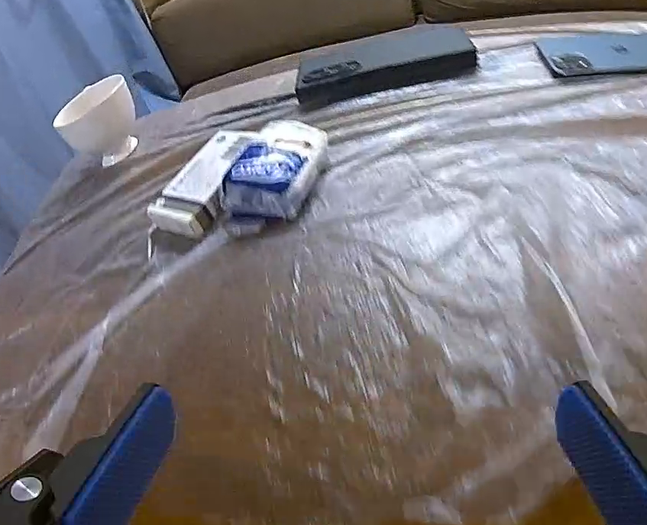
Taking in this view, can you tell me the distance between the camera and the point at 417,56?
0.362 meters

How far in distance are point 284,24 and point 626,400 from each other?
1.659 m

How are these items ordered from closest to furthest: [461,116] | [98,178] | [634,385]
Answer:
[634,385] → [461,116] → [98,178]

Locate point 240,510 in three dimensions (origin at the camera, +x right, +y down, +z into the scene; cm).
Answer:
(-3.9, 10.9, 18.5)

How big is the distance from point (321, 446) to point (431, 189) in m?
0.163

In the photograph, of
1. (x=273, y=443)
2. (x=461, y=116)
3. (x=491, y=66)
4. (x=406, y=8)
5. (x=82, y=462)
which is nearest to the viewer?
(x=82, y=462)

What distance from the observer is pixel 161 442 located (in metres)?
0.106

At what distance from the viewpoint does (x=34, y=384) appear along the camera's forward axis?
0.276 m

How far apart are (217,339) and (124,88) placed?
0.294 metres

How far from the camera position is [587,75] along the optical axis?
309 millimetres

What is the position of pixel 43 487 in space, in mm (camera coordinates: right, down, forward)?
(-52, 41, 68)

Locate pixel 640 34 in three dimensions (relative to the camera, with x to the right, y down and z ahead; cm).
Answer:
(28.6, -21.3, 32.3)

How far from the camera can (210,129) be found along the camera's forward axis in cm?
42.0

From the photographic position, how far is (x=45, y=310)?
326mm

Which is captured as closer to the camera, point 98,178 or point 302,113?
point 302,113

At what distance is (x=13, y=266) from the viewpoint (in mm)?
393

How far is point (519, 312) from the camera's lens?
0.668ft

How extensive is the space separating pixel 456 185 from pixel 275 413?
16.6 cm

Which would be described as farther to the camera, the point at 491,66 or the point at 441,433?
the point at 491,66

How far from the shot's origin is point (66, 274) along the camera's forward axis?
0.347 metres

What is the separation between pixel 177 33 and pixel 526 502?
1.848 m

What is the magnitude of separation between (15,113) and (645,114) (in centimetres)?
127.4

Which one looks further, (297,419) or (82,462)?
(297,419)
